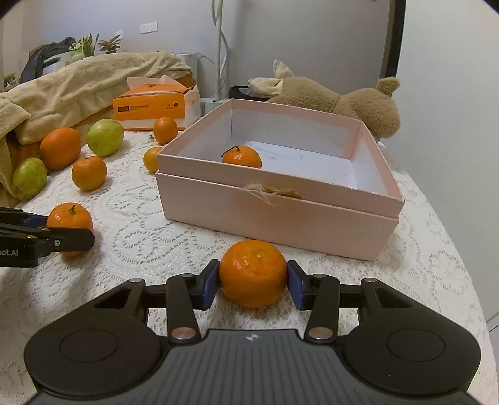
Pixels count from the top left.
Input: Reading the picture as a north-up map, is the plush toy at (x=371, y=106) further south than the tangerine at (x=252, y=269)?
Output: no
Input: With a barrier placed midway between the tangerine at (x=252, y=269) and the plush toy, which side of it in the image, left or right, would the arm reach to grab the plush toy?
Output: right
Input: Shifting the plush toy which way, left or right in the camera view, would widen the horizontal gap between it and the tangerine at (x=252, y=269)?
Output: right
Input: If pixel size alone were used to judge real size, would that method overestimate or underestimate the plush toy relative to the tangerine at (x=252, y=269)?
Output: underestimate
